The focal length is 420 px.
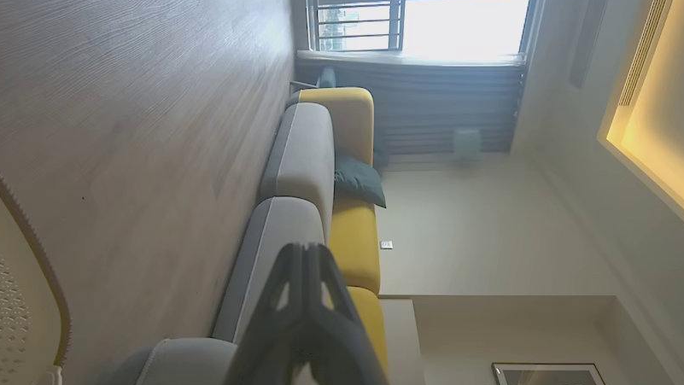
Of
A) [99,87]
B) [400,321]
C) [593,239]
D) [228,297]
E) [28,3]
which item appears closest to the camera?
[28,3]

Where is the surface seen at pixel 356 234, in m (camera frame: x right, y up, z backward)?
(0.085, -0.267, -2.658)

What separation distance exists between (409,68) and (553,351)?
2.66m

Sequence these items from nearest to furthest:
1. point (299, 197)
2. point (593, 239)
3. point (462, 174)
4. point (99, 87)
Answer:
point (99, 87), point (299, 197), point (593, 239), point (462, 174)

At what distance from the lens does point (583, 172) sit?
151.21 inches

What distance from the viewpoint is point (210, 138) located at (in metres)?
1.46

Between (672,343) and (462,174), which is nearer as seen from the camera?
(672,343)

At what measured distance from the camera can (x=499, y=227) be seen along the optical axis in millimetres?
3459

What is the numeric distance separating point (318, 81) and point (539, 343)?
2.66 m

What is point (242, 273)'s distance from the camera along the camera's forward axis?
1.55m

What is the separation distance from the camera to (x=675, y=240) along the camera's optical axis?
2.83m

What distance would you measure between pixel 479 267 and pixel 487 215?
71.0cm

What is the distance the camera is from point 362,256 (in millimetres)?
2492

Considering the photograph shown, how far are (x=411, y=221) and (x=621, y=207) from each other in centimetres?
162.9

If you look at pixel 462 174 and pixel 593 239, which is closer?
pixel 593 239

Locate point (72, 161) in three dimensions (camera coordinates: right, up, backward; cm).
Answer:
(-49.0, 5.6, -72.4)

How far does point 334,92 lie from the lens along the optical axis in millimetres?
3195

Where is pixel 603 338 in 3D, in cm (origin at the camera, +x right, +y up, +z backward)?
(184.1, -103.4, -299.0)

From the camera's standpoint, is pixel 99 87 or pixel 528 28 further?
pixel 528 28

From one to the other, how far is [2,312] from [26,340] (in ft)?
0.14

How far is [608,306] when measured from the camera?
2.96m

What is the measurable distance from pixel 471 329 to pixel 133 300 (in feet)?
8.47

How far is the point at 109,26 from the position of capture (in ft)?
2.81
